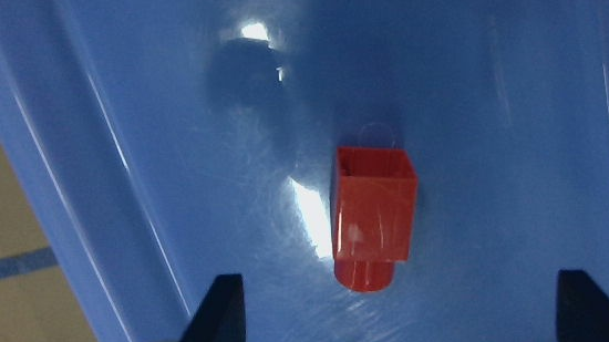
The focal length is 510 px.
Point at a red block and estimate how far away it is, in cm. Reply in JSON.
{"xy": [375, 218], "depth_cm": 20.5}
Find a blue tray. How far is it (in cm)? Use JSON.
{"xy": [133, 21], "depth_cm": 20.5}
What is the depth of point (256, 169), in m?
0.228
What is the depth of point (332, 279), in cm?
24.6
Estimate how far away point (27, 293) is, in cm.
23.3
